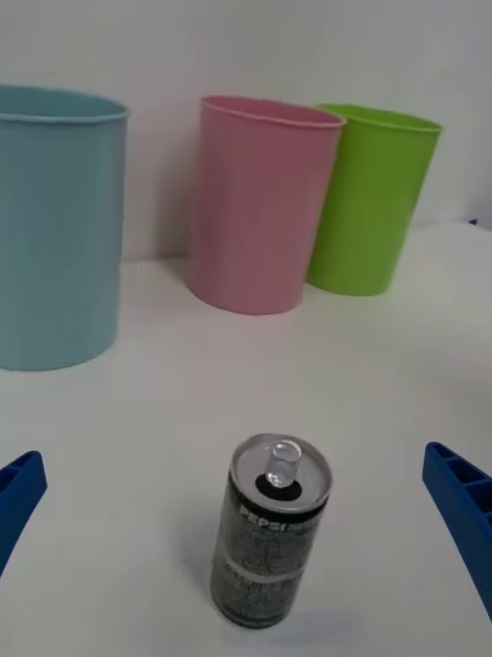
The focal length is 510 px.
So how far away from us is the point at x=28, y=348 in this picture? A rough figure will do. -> 45 cm.
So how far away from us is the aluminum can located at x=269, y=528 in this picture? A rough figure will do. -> 24 cm.
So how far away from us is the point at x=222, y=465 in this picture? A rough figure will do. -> 39 cm.
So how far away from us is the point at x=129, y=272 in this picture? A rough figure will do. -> 66 cm.
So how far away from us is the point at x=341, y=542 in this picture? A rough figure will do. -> 34 cm.
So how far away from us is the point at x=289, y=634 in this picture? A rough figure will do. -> 29 cm.
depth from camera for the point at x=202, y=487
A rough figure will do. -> 37 cm.
